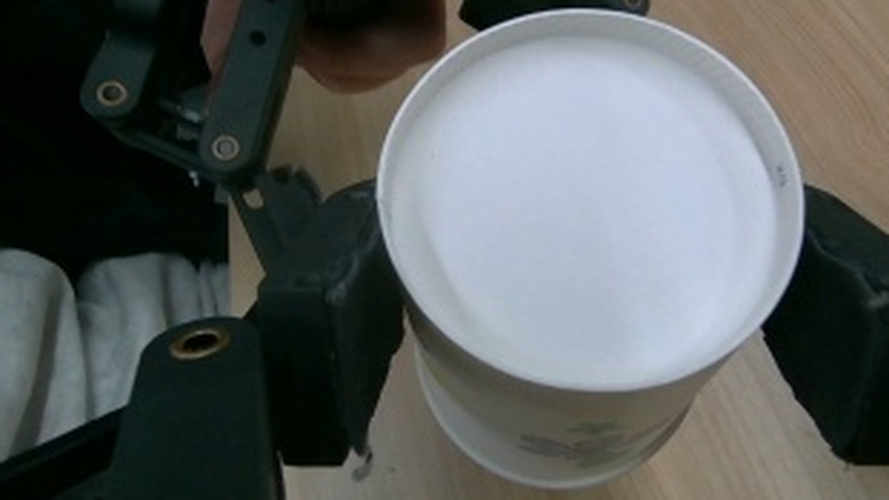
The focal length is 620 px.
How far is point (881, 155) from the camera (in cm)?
26.4
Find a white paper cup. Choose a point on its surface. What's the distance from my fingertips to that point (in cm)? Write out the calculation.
Where the fingertips would meet: pixel (573, 224), depth ≈ 11.2 cm
White paper cup: pixel (590, 190), depth ≈ 8.9 cm
Ahead = object depth − fingertip depth = 8.9 − 11.2 = -2.3 cm
Right of the fingertips ≈ 0.1 cm
Down from the fingertips ≈ -0.6 cm
Straight-line distance = √(ahead² + right² + down²) = √((-2.3)² + 0.1² + (-0.6)²) = 2.4 cm
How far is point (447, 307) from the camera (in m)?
0.08
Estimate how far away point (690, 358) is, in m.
0.08
